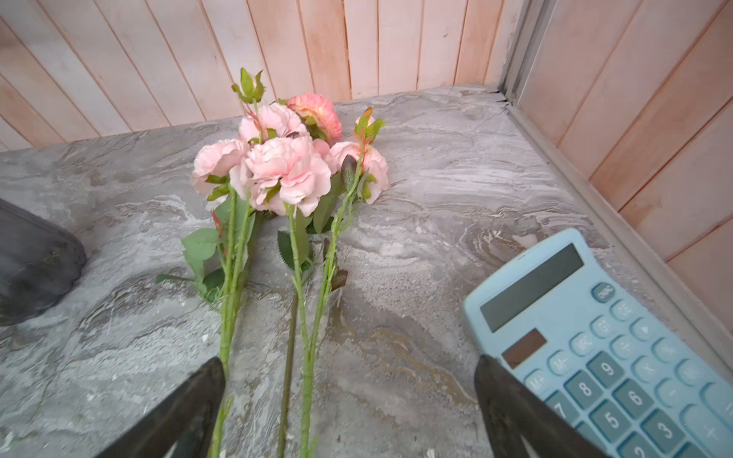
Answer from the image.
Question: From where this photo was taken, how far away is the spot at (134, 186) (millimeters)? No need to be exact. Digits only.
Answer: 385

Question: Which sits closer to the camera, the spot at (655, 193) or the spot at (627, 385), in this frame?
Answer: spot at (627, 385)

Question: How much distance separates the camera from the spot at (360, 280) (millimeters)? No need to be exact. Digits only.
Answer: 247

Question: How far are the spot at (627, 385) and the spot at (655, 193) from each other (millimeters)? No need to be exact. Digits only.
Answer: 219

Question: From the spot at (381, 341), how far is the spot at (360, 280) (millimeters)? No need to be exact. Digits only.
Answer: 56

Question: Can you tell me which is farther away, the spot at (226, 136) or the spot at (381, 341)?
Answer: spot at (226, 136)

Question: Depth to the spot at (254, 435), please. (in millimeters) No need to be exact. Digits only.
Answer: 184

